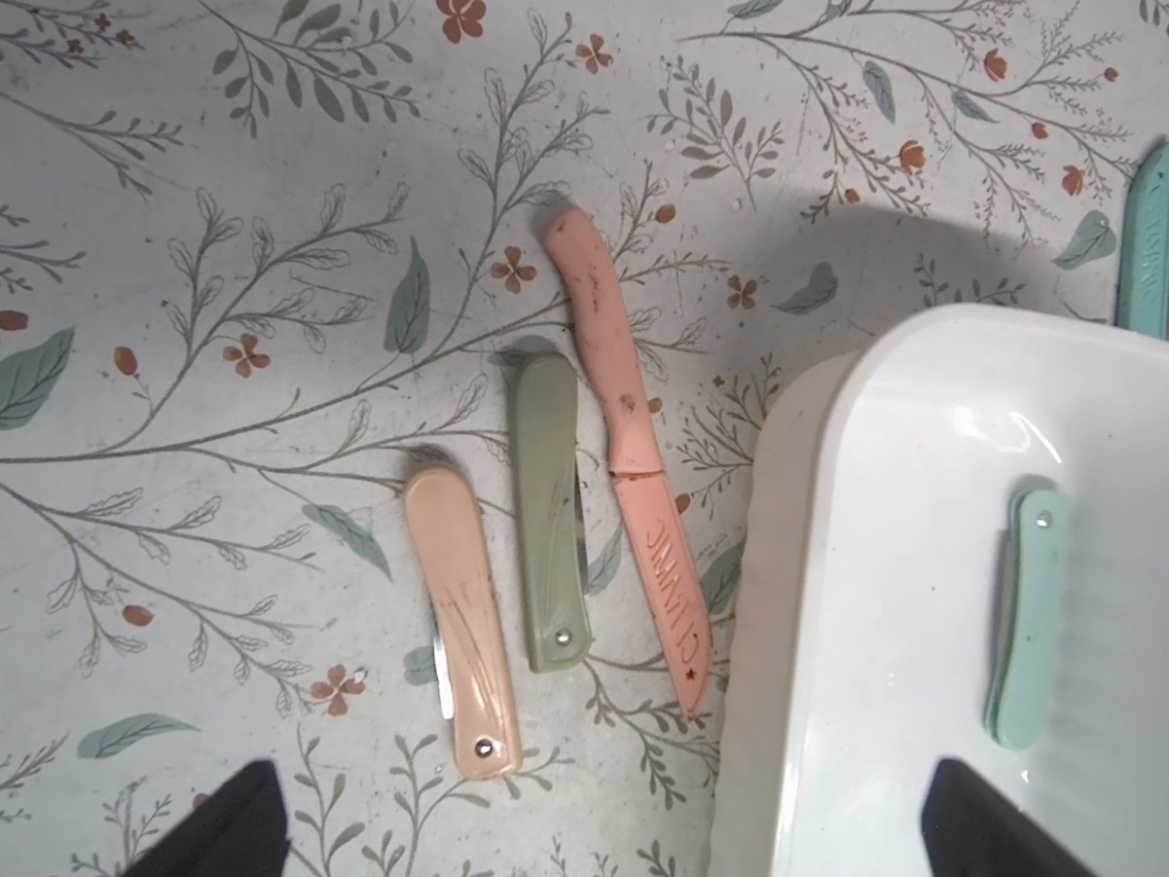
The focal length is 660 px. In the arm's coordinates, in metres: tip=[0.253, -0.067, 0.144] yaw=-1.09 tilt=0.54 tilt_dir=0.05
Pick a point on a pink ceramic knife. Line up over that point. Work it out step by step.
Pink ceramic knife: pixel (572, 241)
Spot straight below the gripper: (507, 583)
Error right in the picture: about 0.020 m
Error up in the picture: about 0.108 m
Picture right, in the arm's axes = (cos(yaw), sin(yaw)) = (cos(-1.09), sin(-1.09)) = (0.462, -0.887)
Picture up, in the arm's axes = (-sin(yaw), cos(yaw)) = (0.887, 0.462)
Move = error right * picture right + error up * picture up = 0.020 * (0.462, -0.887) + 0.108 * (0.887, 0.462) = (0.105, 0.032) m
Goal = tip + move = (0.253, -0.067) + (0.105, 0.032) = (0.358, -0.035) m
Distance to move = sqrt(0.105^2 + 0.032^2) = 0.110 m
Already lined up (within 0.02 m)? 0.110 >= 0.02, so no
